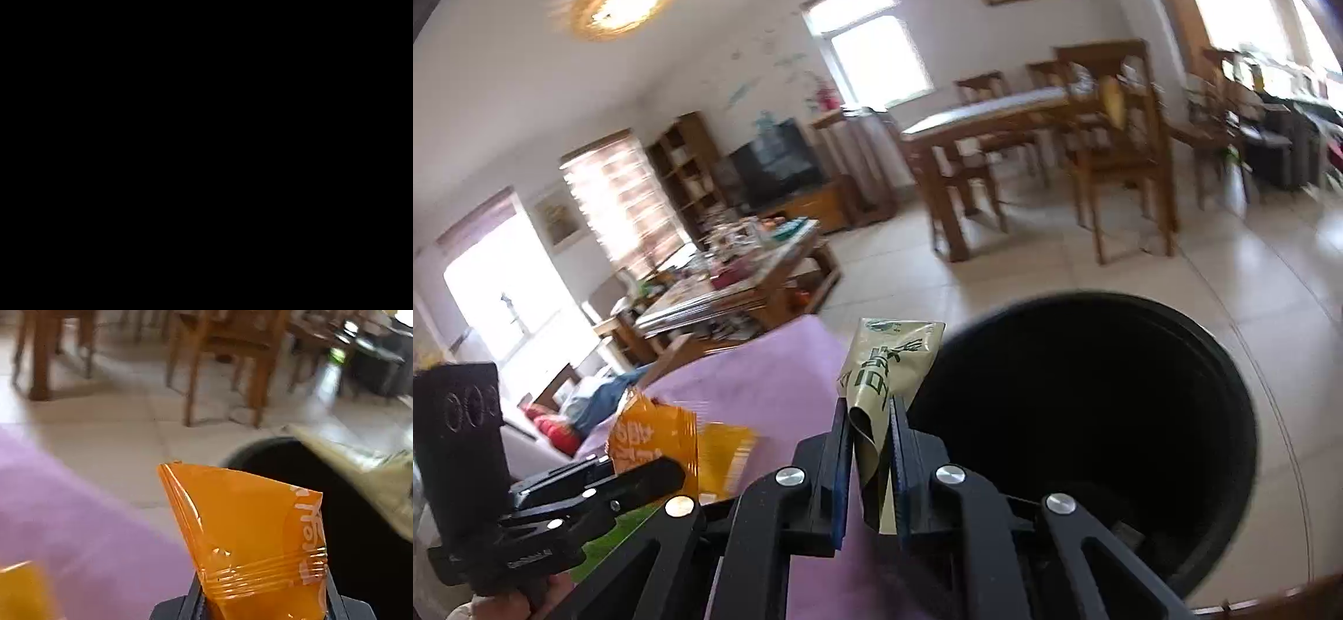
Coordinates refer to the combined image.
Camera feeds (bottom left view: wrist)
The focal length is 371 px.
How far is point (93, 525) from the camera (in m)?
0.242
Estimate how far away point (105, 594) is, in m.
0.205
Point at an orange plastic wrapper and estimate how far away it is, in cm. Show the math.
Location: (255, 552)
Endpoints: (199, 581), (324, 537)
Apparent span = sqrt((324 - 199)^2 + (581 - 537)^2) = 133 px
Real span ≈ 3.7 cm
Distance from the camera = focal length * real span / apparent span = 371 * 3.7 / 133 = 10.3 cm
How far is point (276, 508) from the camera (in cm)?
10.3
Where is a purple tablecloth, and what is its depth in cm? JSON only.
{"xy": [28, 492], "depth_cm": 24.5}
